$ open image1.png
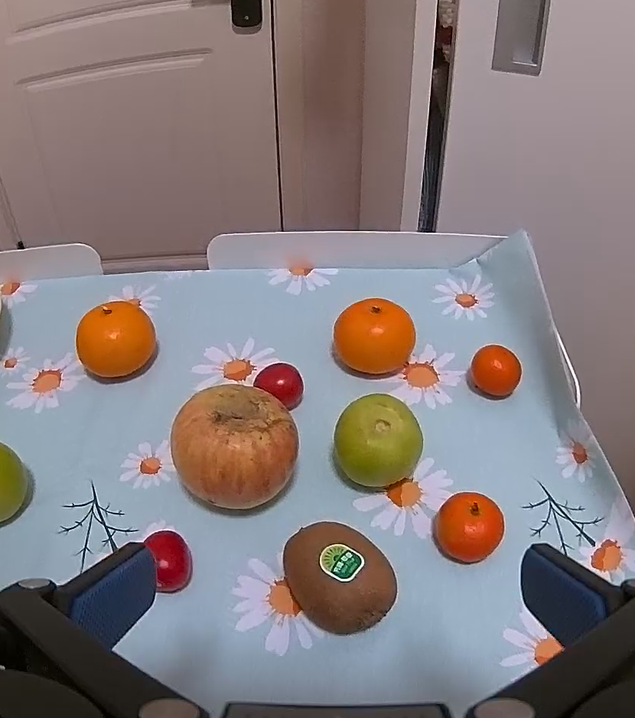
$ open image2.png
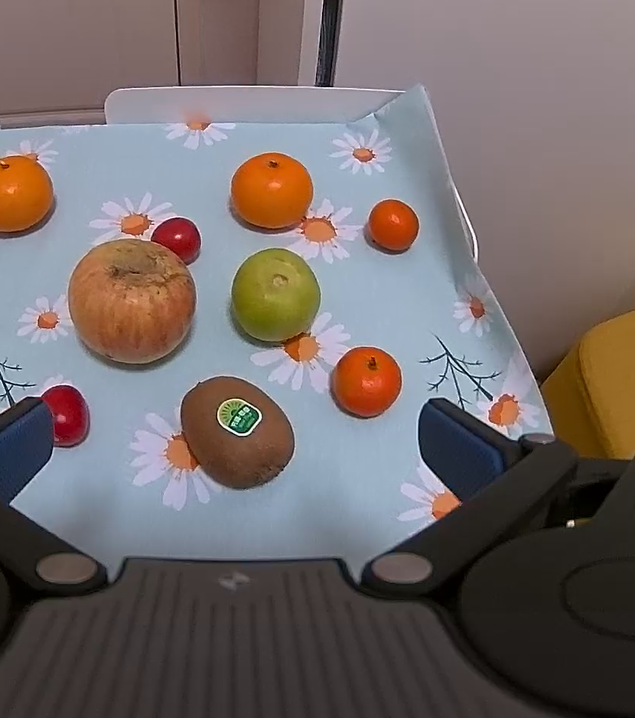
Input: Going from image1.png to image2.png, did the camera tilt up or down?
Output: down
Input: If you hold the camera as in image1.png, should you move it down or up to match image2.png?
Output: down
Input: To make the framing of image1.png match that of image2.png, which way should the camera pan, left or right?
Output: right
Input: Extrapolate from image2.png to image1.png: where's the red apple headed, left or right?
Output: right
